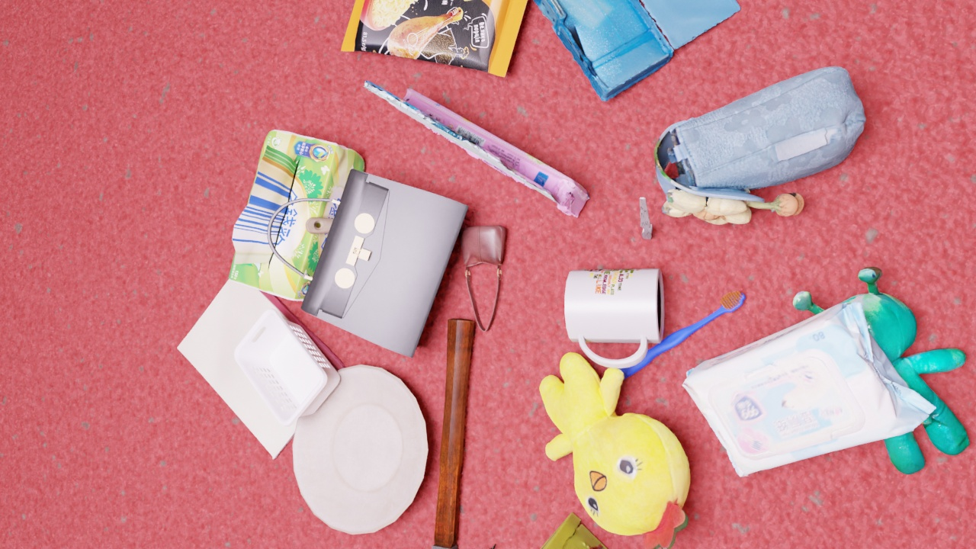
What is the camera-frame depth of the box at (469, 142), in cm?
73.5
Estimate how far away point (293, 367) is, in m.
0.807
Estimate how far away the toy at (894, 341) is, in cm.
63.3
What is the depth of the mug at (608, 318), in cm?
70.7
